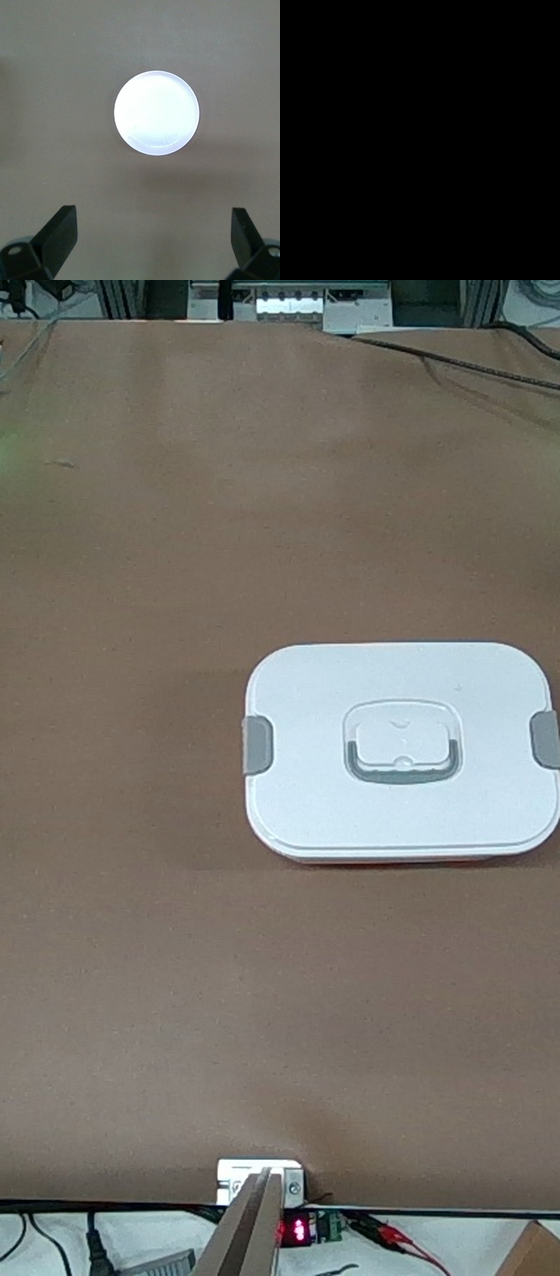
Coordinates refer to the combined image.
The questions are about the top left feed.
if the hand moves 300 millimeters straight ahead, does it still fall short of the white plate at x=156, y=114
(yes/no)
Yes
